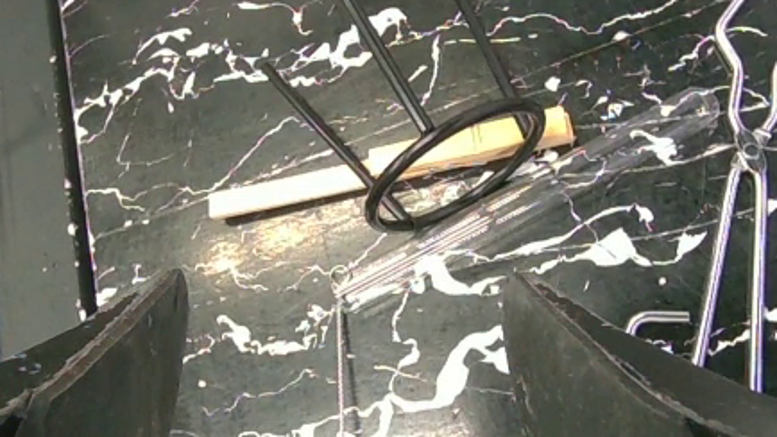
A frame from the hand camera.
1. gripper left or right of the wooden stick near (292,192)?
right
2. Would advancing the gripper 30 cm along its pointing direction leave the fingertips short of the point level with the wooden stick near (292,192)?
no
